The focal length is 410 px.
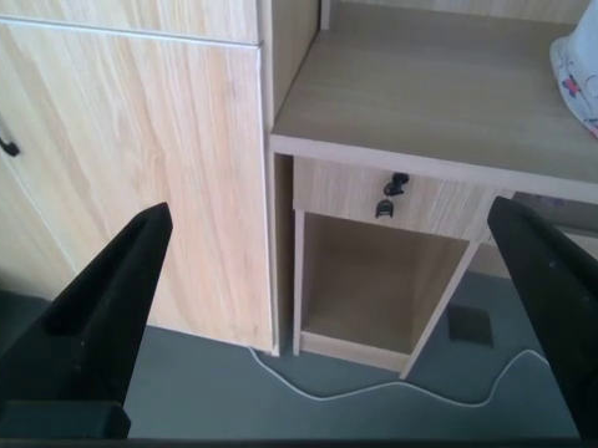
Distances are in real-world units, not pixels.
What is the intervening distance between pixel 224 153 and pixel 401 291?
2.153 feet

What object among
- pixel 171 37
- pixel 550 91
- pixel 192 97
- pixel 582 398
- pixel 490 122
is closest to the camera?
pixel 582 398

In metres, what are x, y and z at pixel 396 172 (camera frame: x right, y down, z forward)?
(0.128, -0.067, 0.542)

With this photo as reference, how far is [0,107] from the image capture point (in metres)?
0.584

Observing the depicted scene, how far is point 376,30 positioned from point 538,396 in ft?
3.064

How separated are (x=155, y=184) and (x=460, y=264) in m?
0.502

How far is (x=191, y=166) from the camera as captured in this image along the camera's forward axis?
0.593 m

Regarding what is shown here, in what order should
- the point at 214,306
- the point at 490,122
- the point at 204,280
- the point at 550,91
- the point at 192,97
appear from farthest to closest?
the point at 214,306 → the point at 204,280 → the point at 550,91 → the point at 490,122 → the point at 192,97

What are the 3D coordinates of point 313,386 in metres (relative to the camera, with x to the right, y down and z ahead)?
(0.036, 0.405, 1.011)

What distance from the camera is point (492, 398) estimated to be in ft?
3.311

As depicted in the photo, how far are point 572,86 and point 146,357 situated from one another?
1035 millimetres

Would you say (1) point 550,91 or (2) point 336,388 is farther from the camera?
(2) point 336,388

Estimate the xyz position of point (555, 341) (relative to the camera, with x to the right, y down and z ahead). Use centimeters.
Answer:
(6.1, 2.8, 9.8)

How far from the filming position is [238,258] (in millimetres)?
731

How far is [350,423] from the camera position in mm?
963

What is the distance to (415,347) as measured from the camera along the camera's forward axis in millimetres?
883

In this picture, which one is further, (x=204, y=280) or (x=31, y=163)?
(x=204, y=280)

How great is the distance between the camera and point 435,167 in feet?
1.667

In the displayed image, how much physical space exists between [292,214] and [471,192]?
1.016 feet

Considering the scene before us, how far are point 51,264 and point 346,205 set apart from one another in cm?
70.2

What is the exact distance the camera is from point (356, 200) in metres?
0.591

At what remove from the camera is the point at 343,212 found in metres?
0.615

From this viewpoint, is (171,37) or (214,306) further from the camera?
(214,306)
